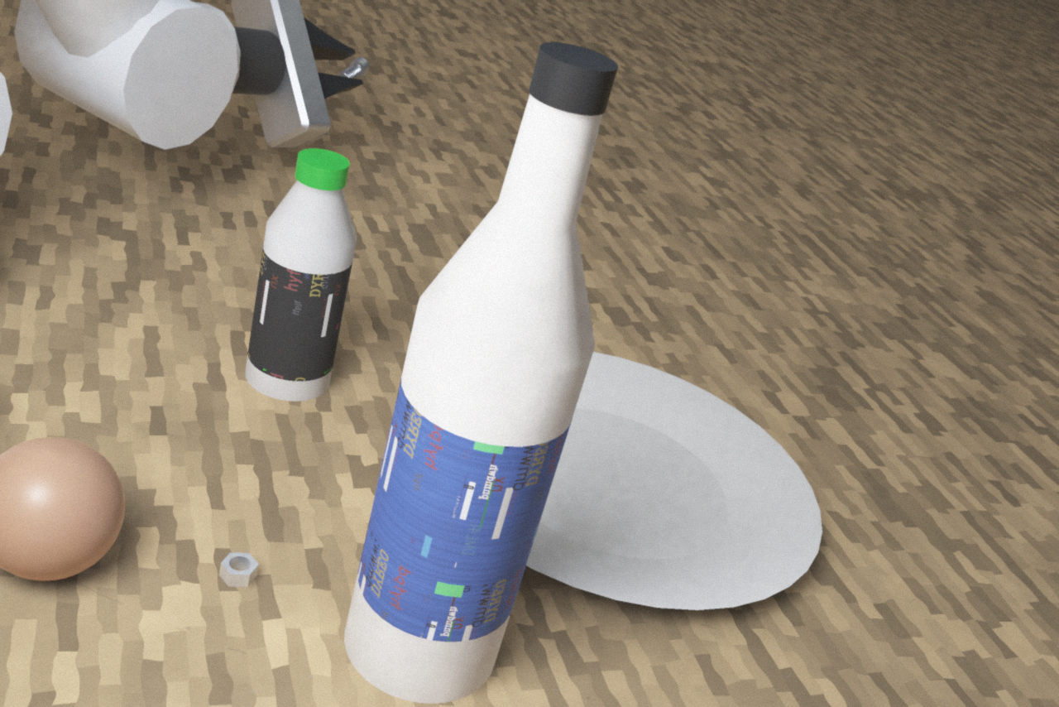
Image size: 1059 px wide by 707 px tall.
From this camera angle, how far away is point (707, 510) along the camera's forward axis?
0.723m

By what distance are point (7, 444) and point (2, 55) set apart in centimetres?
61.8

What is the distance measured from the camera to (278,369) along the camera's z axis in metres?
0.709

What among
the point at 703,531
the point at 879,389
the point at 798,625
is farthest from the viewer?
the point at 879,389

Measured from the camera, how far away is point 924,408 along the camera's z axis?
93.0cm

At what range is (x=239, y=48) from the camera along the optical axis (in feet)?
2.863

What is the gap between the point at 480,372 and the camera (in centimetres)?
44.9

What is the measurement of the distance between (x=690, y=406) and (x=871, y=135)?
96.7 centimetres

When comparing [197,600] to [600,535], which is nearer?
[197,600]

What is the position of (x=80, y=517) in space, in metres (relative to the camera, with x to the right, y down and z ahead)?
(-0.202, 0.074, 0.516)

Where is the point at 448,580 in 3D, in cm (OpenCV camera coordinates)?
(-3.5, 9.9, 50.0)

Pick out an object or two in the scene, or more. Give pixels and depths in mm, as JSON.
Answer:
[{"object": "bottle", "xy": [483, 408], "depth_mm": 456}]

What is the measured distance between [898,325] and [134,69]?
69.4cm

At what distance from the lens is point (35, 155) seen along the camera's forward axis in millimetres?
929

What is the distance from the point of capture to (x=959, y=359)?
1031 millimetres

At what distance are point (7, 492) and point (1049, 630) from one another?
0.598 m

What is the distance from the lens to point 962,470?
857 mm

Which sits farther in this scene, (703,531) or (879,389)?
(879,389)
